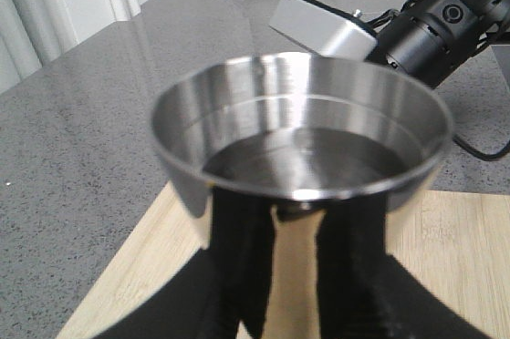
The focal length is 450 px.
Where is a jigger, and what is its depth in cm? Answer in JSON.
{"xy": [288, 150], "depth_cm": 11.8}
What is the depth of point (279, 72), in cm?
11.3
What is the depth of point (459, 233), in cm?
28.9
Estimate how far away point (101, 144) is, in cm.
46.5
